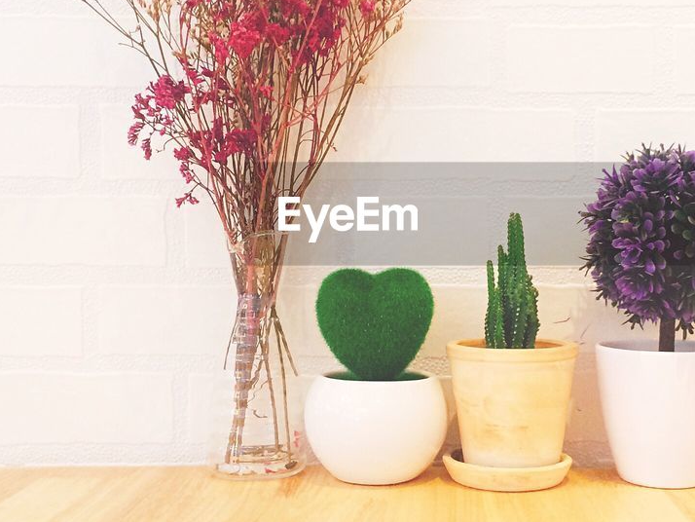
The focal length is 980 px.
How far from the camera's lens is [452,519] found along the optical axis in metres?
0.89

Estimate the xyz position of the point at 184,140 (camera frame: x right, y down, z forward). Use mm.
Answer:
(-176, -131, 1079)

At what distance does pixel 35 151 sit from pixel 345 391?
450mm

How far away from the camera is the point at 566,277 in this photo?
1.08m

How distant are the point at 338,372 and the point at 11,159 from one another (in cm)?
44

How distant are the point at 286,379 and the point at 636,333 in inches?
15.4

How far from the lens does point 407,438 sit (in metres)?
0.97

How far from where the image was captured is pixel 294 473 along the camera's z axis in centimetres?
104

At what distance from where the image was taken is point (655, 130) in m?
1.07

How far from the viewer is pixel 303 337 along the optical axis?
3.63ft

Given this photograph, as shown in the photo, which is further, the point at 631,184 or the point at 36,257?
the point at 36,257

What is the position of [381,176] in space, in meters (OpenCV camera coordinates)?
(0.04, -0.09, 1.09)

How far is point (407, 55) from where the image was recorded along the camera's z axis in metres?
1.08

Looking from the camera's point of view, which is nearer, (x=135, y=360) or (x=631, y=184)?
(x=631, y=184)

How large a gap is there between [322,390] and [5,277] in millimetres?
399

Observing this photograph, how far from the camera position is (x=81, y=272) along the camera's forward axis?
113 cm

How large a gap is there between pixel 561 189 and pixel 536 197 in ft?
0.09

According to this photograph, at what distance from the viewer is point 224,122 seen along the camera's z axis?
1010mm

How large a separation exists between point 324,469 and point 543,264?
327mm

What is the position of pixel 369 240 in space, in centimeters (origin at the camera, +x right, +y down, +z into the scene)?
(3, -2, 110)
